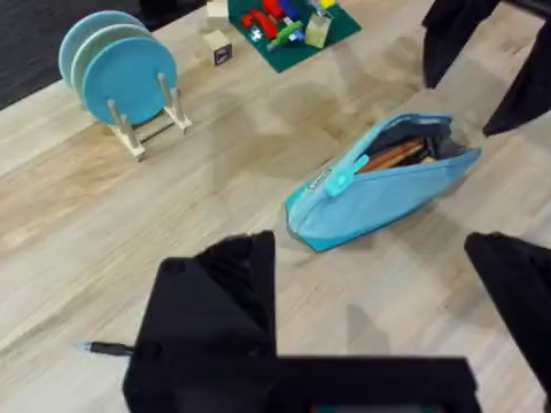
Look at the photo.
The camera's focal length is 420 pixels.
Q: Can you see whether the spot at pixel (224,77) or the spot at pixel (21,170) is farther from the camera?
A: spot at pixel (224,77)
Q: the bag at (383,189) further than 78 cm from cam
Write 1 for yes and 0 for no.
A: 0
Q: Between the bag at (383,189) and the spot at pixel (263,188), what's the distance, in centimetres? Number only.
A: 15.0
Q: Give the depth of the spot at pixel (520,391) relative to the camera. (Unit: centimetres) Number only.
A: 44.3
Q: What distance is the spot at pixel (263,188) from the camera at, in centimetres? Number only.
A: 51.8
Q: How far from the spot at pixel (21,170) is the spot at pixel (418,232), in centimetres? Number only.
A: 48.6
